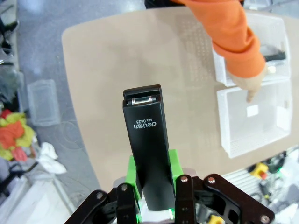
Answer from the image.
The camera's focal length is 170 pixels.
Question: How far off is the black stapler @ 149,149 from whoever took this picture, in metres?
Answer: 0.118m from the camera.

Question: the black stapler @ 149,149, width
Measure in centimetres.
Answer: It measures about 2.6cm.

